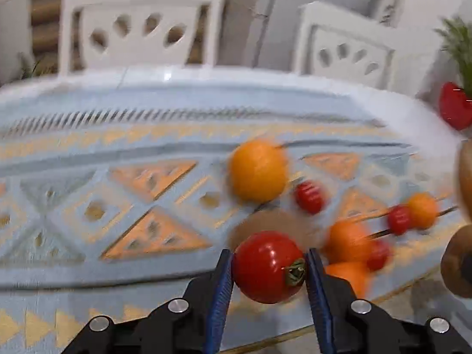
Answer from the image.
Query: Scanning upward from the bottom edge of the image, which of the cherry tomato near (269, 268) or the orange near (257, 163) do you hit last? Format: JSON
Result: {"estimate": "the orange"}
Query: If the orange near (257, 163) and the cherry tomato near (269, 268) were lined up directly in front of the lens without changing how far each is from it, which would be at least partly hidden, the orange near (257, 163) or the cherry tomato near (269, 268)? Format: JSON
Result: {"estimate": "the orange"}
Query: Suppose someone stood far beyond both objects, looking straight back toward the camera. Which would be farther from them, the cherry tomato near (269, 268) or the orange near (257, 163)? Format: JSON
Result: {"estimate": "the cherry tomato"}
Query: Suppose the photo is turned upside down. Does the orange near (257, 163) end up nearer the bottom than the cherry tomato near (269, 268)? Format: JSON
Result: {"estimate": "yes"}
